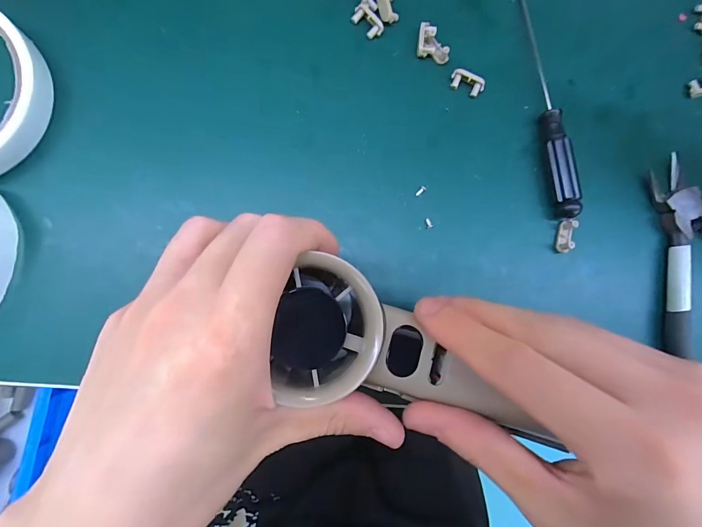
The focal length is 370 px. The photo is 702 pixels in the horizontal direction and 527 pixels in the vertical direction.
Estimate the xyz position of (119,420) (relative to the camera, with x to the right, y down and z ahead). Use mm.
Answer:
(-73, 50, 118)

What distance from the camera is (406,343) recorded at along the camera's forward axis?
0.153 m

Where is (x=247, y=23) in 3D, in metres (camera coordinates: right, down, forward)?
(-0.057, -0.133, 0.207)

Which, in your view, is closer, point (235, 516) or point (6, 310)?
point (6, 310)

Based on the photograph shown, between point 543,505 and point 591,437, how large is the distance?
4.1cm

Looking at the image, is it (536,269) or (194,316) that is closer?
(194,316)

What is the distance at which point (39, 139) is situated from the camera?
18.5 cm

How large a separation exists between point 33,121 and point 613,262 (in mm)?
313

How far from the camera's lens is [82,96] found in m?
0.194

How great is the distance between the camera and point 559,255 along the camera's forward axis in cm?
21.3

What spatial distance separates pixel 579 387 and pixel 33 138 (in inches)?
10.09

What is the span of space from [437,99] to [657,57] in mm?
145

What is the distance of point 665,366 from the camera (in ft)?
0.397

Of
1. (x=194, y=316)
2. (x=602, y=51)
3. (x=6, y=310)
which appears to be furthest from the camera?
(x=602, y=51)

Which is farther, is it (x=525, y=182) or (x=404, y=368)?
(x=525, y=182)

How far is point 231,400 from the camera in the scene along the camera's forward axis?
0.118m

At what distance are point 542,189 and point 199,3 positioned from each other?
21.7cm

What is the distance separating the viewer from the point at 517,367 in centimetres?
12.2

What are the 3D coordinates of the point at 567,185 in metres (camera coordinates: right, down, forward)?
(0.118, -0.042, 0.204)

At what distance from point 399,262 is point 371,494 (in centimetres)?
21.9

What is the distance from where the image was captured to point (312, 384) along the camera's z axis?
0.146m

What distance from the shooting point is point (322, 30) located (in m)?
0.210

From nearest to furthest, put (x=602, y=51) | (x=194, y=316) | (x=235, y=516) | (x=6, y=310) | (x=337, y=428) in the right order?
(x=194, y=316), (x=337, y=428), (x=6, y=310), (x=602, y=51), (x=235, y=516)
